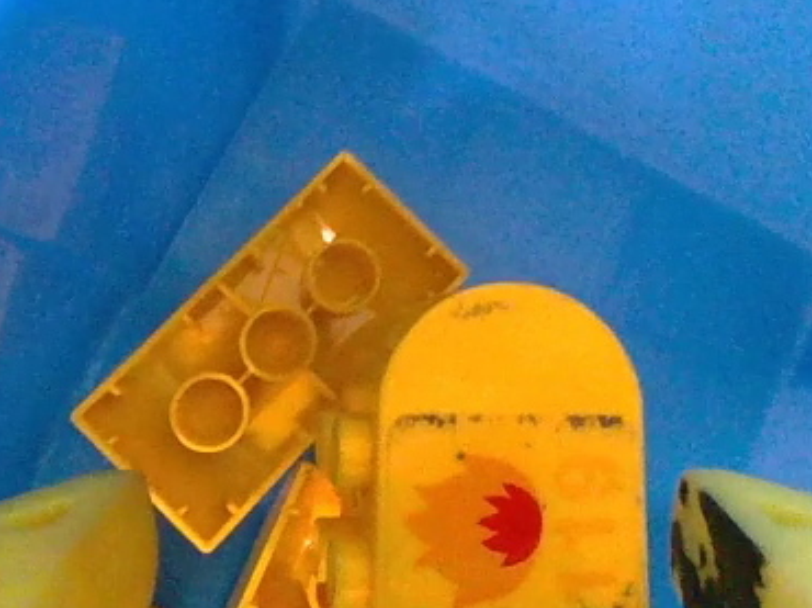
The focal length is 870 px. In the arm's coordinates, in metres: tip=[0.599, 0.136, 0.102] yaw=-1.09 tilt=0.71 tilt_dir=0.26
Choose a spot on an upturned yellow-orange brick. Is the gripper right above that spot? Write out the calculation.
Upturned yellow-orange brick: pixel (268, 343)
Where the gripper would land: (386, 497)
Error right in the picture ≈ -0.015 m
Error up in the picture ≈ 0.021 m
Picture right, in the arm's axes = (cos(yaw), sin(yaw)) = (cos(-1.09), sin(-1.09)) = (0.462, -0.887)
Picture up, in the arm's axes = (-sin(yaw), cos(yaw)) = (0.887, 0.462)
Move = error right * picture right + error up * picture up = -0.015 * (0.462, -0.887) + 0.021 * (0.887, 0.462) = (0.012, 0.023) m
New position = tip + move = (0.599, 0.136) + (0.012, 0.023) = (0.611, 0.159) m
Length of the move = sqrt(0.012^2 + 0.023^2) = 0.026 m
Lined up (within 0.02 m)? 0.026 >= 0.02, so no
